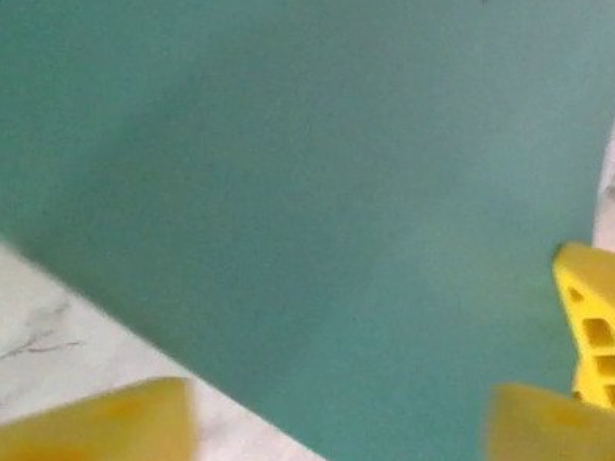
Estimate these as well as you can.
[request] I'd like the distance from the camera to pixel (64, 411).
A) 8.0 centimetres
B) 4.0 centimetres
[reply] A
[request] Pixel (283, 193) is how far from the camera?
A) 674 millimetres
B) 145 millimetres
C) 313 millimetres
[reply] B
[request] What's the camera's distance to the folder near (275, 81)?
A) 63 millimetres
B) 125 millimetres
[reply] B
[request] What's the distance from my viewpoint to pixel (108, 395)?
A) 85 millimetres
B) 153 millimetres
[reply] A
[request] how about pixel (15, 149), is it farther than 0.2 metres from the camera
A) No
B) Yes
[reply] A
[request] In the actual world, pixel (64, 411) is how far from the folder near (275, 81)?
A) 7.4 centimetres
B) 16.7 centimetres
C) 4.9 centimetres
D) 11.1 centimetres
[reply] A
